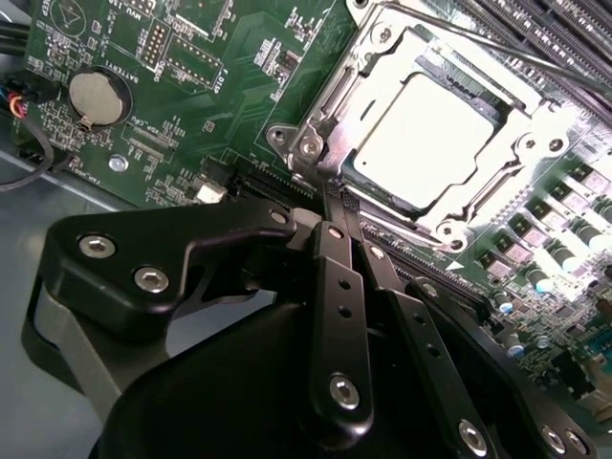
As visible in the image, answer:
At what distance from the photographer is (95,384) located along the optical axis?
0.07 metres

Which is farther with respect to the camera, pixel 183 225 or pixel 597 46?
pixel 597 46

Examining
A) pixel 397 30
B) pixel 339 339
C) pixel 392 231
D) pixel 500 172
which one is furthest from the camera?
pixel 392 231

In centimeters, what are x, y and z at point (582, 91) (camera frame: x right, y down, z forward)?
(10.1, -4.9, 13.6)

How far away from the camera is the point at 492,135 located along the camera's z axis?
0.14 meters

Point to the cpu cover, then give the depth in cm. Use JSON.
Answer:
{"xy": [325, 115], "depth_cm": 14.0}

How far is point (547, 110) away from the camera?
13.9 centimetres

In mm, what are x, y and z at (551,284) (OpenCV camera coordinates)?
(114, 27, 173)

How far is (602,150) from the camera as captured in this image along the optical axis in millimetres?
148

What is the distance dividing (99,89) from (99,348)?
110mm

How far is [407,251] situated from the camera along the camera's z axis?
0.18 metres

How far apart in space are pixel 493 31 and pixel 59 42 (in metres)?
0.15

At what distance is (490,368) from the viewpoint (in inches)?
3.73

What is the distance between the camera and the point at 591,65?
13.1cm

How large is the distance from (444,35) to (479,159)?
0.05 metres

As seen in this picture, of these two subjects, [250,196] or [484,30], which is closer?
[484,30]

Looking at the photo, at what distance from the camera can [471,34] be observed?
127mm

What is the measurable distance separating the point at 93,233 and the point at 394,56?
10.8 centimetres
